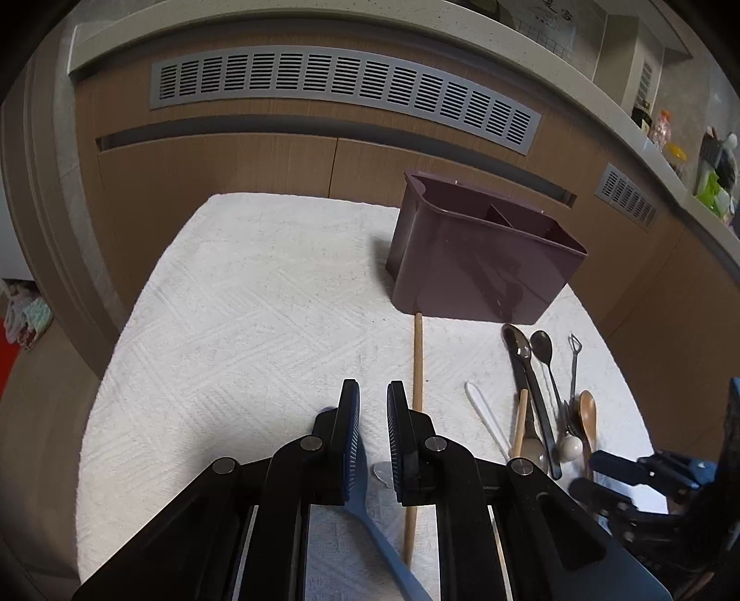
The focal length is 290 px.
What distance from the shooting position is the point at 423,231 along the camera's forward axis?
20.0 cm

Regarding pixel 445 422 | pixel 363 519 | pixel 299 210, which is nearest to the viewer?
pixel 363 519

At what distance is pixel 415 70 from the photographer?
0.880 feet

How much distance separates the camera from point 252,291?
9.23 inches

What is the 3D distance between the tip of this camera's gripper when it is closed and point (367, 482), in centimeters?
6.8

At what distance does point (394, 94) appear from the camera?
0.966 ft

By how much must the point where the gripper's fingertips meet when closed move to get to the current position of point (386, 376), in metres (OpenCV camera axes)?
(0.012, 0.012, 0.075)

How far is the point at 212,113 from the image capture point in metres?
0.279

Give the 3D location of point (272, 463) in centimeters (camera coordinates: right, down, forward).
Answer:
(-2.7, 4.2, 6.8)

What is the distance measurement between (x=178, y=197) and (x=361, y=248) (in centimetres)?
32.9

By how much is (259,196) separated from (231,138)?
0.102m

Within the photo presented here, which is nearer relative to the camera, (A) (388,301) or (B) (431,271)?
(B) (431,271)

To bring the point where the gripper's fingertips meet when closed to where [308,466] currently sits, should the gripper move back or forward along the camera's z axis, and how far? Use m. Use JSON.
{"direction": "back", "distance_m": 0.059}

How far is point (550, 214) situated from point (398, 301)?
0.400 meters

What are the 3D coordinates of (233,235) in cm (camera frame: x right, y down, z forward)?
(-15.3, -8.6, 28.3)

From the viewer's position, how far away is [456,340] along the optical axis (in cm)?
24.6

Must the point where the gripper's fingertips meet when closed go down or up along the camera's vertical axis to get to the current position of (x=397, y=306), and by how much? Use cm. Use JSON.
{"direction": "up", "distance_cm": 4.0}

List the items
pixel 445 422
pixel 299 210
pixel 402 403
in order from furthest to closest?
pixel 299 210 → pixel 445 422 → pixel 402 403

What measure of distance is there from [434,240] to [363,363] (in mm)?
105

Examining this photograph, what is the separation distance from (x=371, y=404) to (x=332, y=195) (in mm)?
326

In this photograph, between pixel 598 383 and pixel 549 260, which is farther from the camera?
pixel 598 383

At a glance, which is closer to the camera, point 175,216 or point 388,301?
point 388,301

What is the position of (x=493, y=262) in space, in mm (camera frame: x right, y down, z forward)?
(101, -41, 217)

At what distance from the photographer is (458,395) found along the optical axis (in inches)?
8.10

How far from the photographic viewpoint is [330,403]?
0.594 ft

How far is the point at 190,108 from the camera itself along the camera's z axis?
26.4 centimetres

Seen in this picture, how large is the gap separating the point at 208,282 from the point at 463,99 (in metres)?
0.390
